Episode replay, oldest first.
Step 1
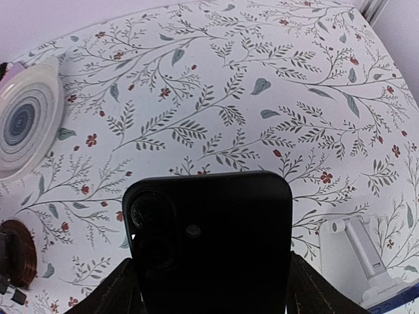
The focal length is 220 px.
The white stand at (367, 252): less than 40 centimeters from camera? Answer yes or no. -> Yes
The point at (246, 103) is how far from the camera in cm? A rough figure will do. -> 25 centimeters
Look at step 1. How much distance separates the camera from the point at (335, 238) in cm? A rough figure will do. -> 20 centimeters
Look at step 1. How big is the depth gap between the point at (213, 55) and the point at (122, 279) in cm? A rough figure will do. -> 20 centimeters
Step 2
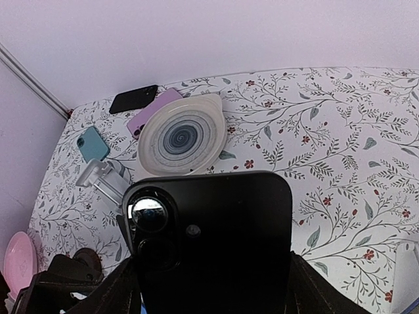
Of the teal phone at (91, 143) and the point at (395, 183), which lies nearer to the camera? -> The point at (395, 183)
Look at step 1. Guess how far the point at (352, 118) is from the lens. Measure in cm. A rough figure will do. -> 25 centimeters
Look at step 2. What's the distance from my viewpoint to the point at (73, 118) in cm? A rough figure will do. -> 65 centimeters
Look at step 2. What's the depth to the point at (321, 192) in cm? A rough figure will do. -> 31 centimeters
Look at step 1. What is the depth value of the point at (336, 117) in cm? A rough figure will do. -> 25 centimeters
